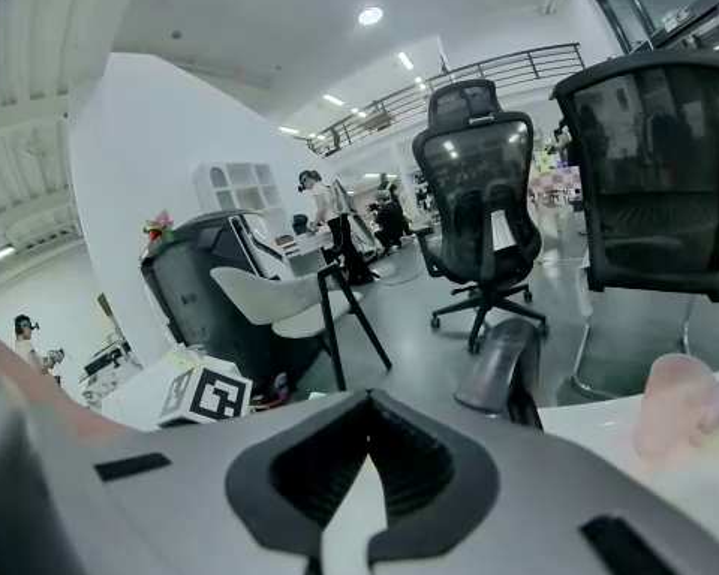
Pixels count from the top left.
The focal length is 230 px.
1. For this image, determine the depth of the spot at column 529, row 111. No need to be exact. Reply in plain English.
The z-distance from the camera to the spot at column 529, row 111 is 332 cm.
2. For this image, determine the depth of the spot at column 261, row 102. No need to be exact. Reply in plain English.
The z-distance from the camera to the spot at column 261, row 102 is 491 cm.
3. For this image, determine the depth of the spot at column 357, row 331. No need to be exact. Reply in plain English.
The z-distance from the camera to the spot at column 357, row 331 is 167 cm.
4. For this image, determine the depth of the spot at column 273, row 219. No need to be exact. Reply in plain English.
The z-distance from the camera to the spot at column 273, row 219 is 282 cm.
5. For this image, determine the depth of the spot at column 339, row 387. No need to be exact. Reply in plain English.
The z-distance from the camera to the spot at column 339, row 387 is 91 cm.
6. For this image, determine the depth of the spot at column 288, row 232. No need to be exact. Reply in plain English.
The z-distance from the camera to the spot at column 288, row 232 is 303 cm.
